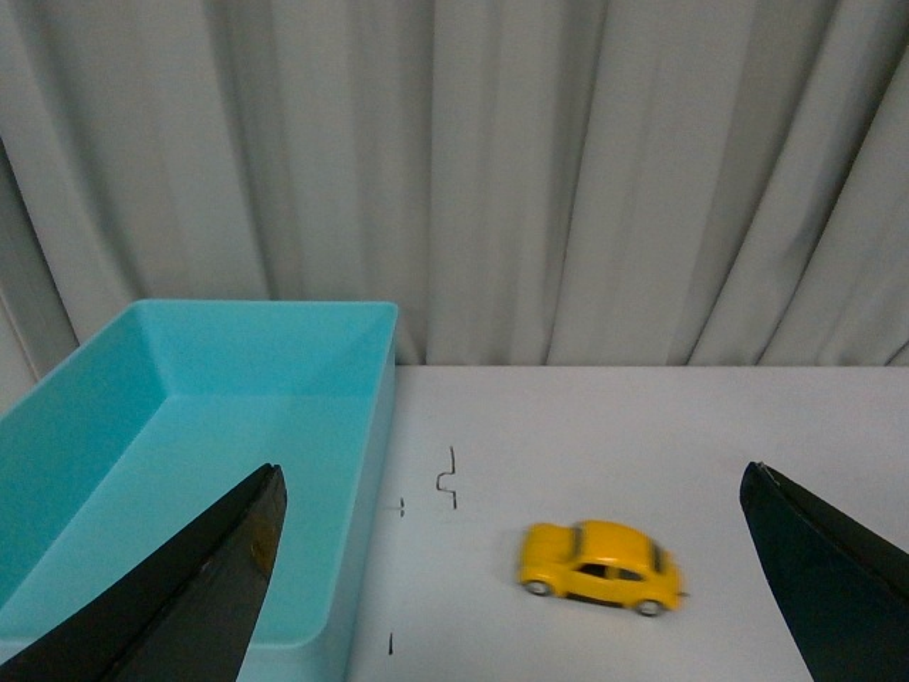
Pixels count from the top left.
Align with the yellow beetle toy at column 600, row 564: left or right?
Right.

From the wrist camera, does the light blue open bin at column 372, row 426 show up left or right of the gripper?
Left.

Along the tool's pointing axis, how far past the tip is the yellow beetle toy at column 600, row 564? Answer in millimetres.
162 millimeters.

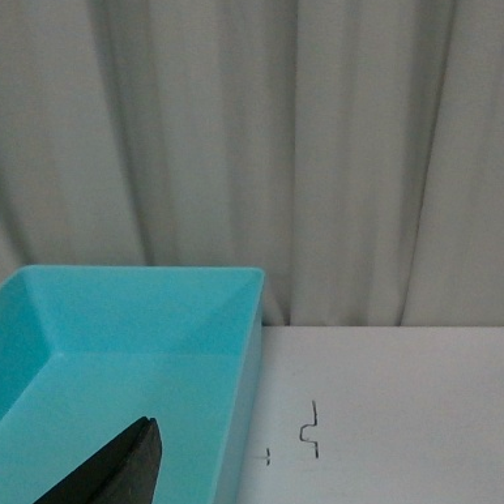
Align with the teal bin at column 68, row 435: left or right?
Left.

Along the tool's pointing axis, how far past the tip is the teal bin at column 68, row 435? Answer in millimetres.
259 millimeters.

